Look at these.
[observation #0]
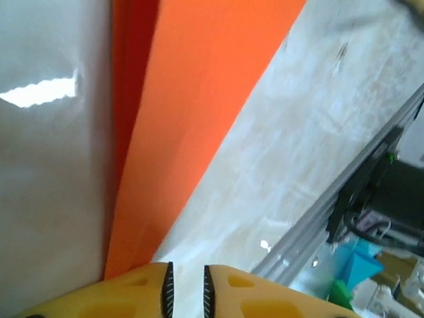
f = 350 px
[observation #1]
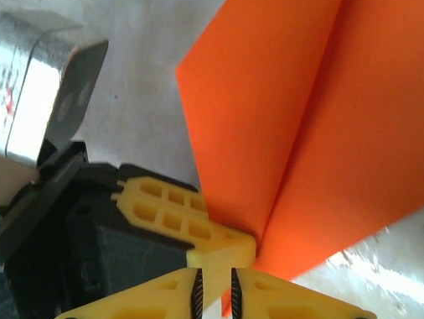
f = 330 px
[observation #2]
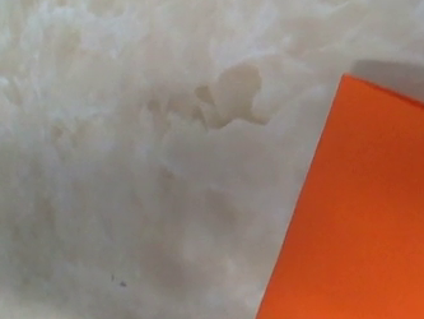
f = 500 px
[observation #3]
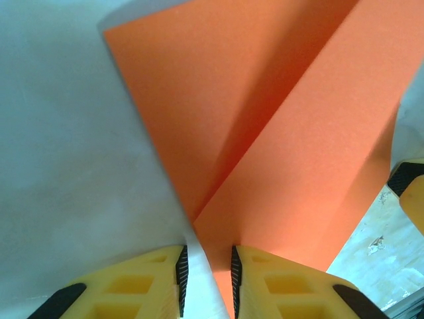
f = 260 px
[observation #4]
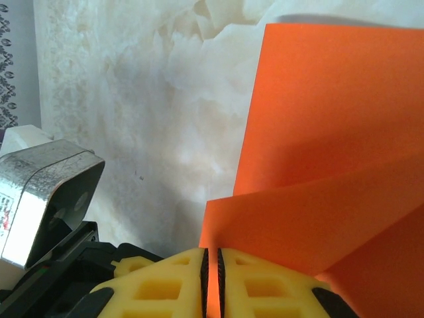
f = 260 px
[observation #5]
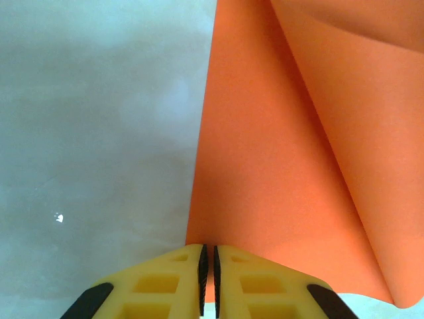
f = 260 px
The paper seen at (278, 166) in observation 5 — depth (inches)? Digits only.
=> 3.5
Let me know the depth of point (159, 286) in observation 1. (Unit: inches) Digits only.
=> 3.1
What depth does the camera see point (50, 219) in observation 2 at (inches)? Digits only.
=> 13.5
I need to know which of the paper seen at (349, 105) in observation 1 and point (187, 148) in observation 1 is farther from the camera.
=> point (187, 148) in observation 1
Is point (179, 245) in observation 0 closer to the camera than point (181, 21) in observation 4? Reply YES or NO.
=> YES
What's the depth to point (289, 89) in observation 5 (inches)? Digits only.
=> 3.2
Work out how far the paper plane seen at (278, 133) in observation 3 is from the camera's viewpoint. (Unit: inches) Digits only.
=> 3.3
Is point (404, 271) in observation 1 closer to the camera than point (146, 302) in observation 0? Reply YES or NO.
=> NO
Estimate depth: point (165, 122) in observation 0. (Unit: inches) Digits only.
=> 2.8
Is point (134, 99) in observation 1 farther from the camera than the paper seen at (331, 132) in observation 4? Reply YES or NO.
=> YES
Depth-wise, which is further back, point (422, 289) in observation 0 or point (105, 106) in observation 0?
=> point (422, 289) in observation 0
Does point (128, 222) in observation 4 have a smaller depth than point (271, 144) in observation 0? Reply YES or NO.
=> NO
